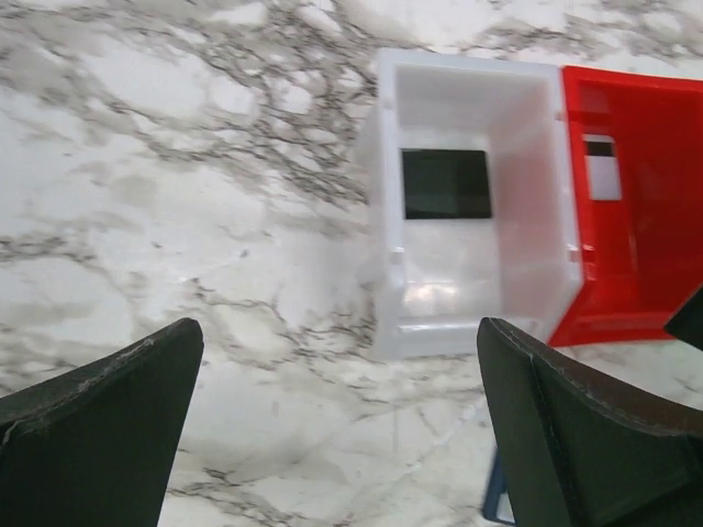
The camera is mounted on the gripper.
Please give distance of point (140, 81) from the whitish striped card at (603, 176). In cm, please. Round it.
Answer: 36 centimeters.
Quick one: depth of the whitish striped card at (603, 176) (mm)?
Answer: 381 millimeters.
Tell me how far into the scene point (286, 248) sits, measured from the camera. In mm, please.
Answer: 326 millimeters.
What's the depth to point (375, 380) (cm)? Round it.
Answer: 32 centimeters.
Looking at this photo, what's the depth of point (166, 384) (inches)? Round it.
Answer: 5 inches.
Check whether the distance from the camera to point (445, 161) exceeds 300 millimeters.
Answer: Yes.
